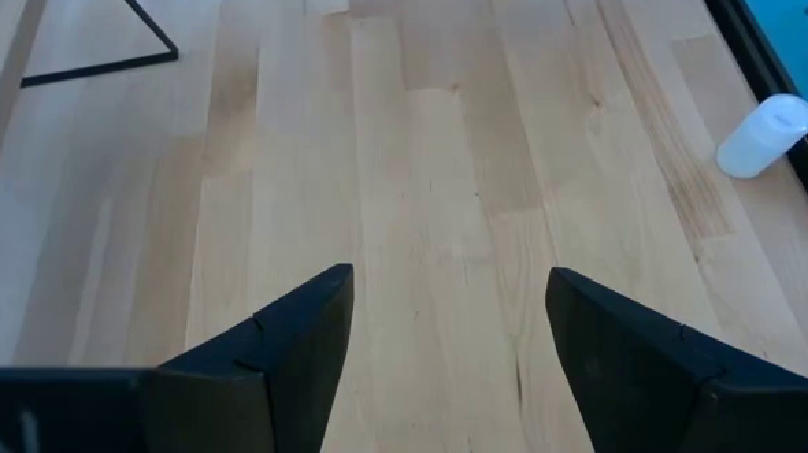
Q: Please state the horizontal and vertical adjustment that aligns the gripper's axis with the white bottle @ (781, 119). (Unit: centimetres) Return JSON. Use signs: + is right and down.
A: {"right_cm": 22.7, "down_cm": -1.4}
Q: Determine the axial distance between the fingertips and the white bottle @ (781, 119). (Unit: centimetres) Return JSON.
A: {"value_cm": 19.0}
